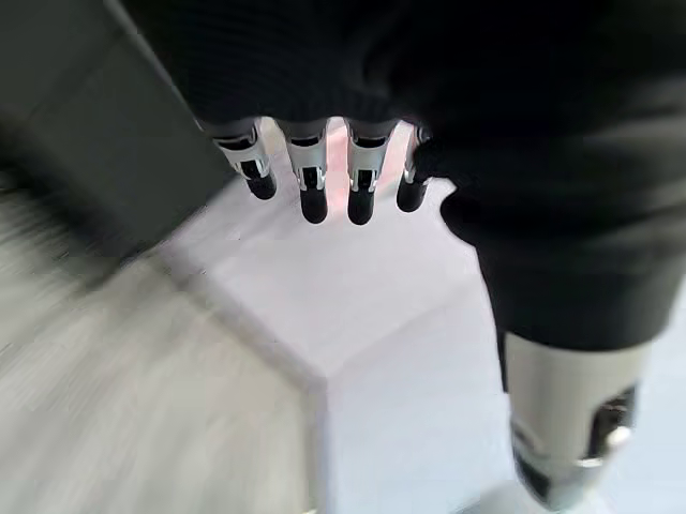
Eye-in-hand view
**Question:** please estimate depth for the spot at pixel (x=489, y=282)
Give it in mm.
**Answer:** 80 millimeters.

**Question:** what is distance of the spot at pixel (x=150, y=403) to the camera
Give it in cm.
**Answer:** 75.0 centimeters.

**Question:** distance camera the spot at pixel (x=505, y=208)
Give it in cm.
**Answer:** 6.8 centimeters.

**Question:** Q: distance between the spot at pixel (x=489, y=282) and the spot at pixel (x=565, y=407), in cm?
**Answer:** 4.5 centimeters.

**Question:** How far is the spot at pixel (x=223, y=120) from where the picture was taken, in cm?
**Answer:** 9.4 centimeters.

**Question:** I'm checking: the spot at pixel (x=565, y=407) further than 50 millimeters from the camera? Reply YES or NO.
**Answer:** YES.

